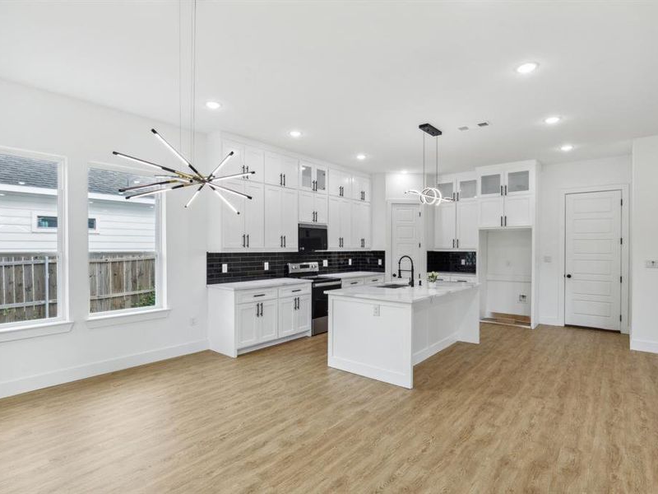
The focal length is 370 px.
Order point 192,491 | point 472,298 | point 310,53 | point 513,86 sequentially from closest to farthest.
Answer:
point 192,491 → point 310,53 → point 513,86 → point 472,298

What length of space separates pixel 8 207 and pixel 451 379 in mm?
4771

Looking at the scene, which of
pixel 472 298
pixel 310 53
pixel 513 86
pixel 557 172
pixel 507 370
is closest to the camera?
pixel 310 53

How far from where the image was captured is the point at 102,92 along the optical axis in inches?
145

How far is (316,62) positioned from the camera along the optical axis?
10.1 ft

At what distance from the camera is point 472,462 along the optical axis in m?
2.49

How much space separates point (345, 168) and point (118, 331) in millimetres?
4626

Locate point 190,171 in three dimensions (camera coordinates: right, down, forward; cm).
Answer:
(-188, -102, 503)

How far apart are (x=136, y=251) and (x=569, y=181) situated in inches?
275

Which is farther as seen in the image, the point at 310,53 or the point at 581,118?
the point at 581,118

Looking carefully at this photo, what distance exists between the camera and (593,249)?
6.35m

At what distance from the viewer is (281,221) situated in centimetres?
573

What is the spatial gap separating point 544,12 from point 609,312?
5692 millimetres

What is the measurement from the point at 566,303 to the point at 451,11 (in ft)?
19.7

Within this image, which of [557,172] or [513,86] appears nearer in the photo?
[513,86]

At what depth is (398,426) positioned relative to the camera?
2.97 m

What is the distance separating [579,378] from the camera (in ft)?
13.4

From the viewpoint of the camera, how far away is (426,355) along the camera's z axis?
4580mm

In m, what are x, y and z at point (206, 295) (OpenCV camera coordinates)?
(-1.68, 0.66, 5.07)

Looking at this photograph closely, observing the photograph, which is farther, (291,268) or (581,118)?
(291,268)

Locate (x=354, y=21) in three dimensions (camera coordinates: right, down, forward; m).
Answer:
(0.17, -1.51, 2.50)

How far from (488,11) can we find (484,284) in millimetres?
5728

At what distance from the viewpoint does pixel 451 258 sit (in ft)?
25.4
